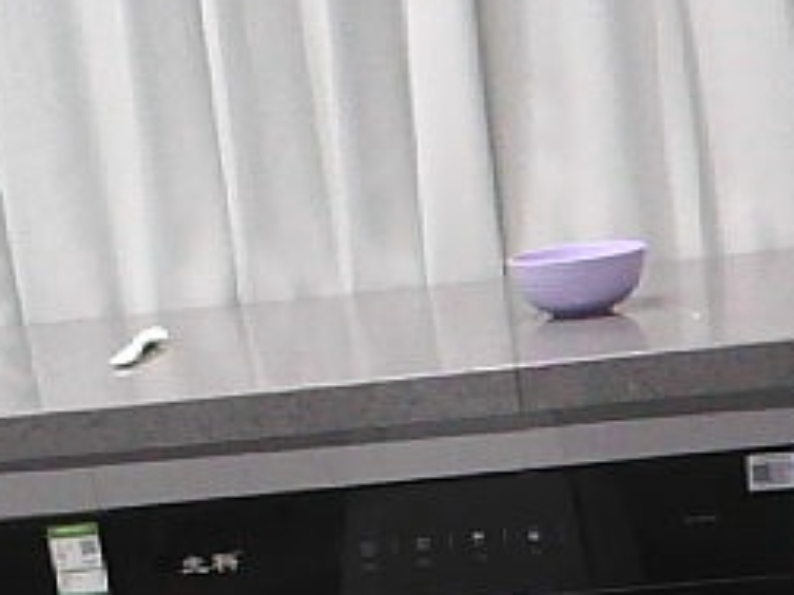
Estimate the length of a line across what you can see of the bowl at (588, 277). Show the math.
Real size ≈ 11.6 cm
Edge pixels: (516, 287), (642, 271)
Size in pixels = sqrt((642 - 516)^2 + (287 - 271)^2) = 127 px
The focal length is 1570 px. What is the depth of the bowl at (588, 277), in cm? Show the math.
Distance = focal length * real size / size in pixels = 1570 * 11.6 / 127 = 143.4 cm
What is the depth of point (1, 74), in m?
1.845
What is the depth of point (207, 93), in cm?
185.1
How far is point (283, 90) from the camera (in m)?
1.840
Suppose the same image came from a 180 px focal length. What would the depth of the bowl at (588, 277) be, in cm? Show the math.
Distance = focal length * real size / size in pixels = 180 * 11.6 / 127 = 16.4 cm
